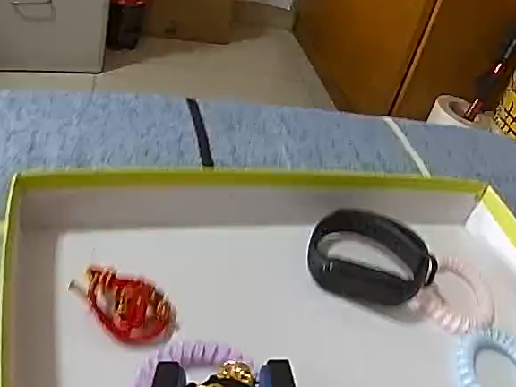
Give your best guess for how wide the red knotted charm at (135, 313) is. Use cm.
2.7
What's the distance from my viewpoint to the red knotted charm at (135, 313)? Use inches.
8.9
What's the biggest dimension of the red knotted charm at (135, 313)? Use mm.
40
